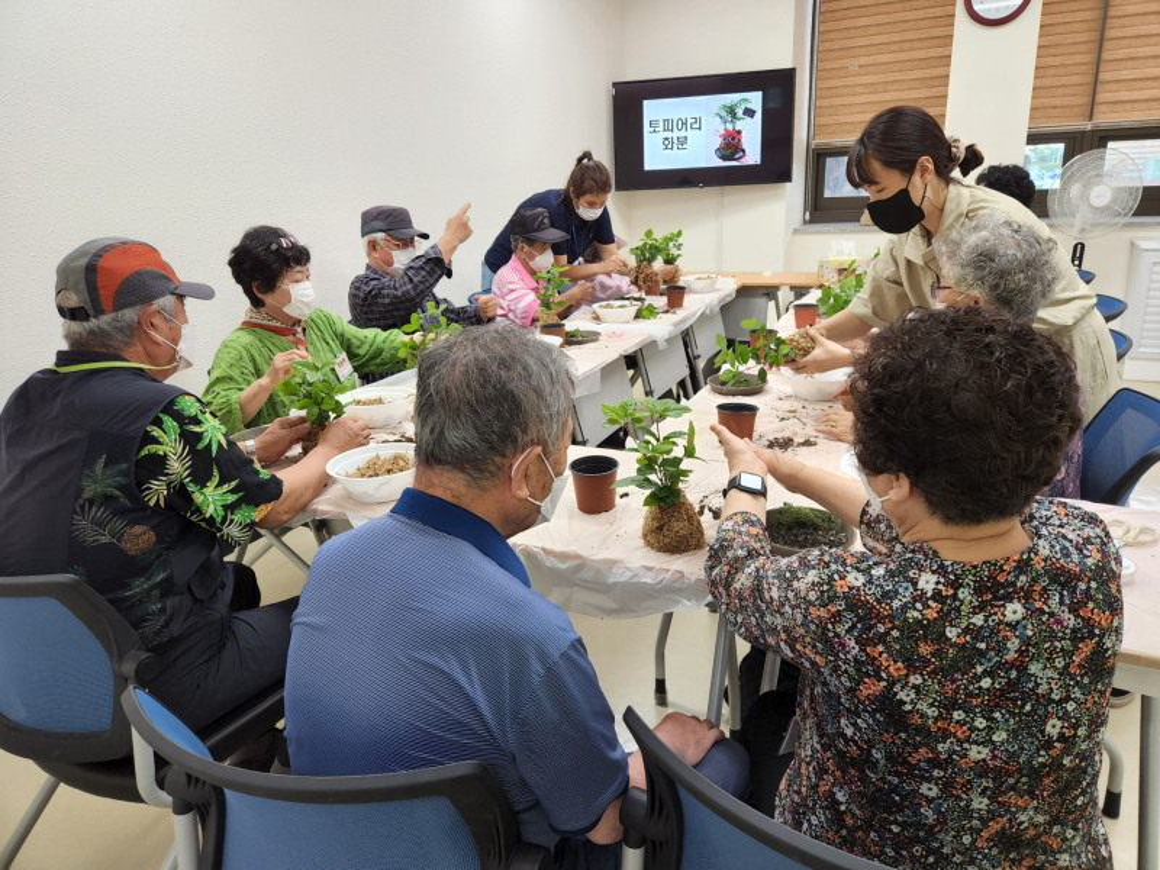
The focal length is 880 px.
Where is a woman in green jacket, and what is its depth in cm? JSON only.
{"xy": [283, 332], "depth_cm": 190.3}
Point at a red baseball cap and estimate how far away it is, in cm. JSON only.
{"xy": [116, 279], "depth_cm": 125.4}
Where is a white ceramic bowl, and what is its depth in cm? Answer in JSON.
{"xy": [371, 483], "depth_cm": 140.1}
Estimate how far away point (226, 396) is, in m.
1.744
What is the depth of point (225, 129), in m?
2.411
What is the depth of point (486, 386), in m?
0.924
